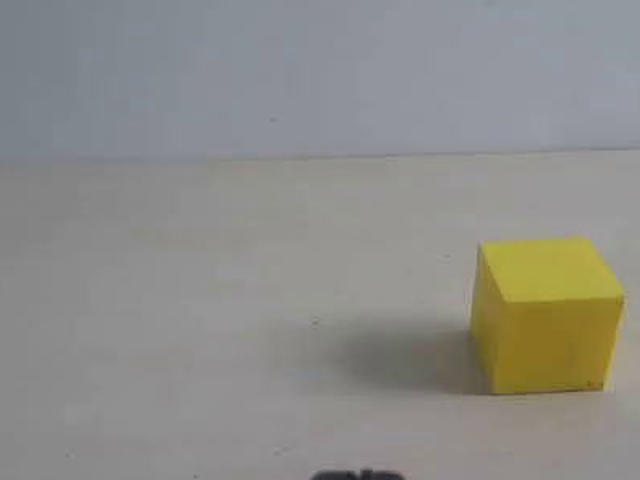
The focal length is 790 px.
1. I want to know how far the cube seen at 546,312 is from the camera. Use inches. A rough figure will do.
15in
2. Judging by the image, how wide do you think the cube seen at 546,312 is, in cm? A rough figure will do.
9cm
